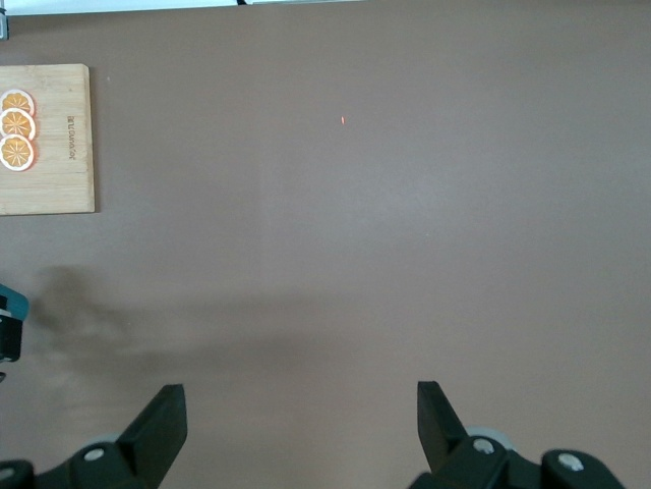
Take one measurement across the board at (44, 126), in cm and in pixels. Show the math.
Actual size ≈ 23.6 cm
Endpoints: (43, 65), (47, 213)
Apparent size = sqrt((47 - 43)^2 + (213 - 65)^2) = 148 px
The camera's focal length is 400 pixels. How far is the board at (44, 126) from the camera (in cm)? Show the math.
Distance = focal length * actual size / apparent size = 400 * 23.6 / 148 = 63.8 cm
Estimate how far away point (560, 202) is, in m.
0.625
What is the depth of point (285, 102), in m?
0.634
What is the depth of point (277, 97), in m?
0.634
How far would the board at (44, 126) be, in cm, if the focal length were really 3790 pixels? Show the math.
Distance = focal length * actual size / apparent size = 3790 * 23.6 / 148 = 604.4 cm
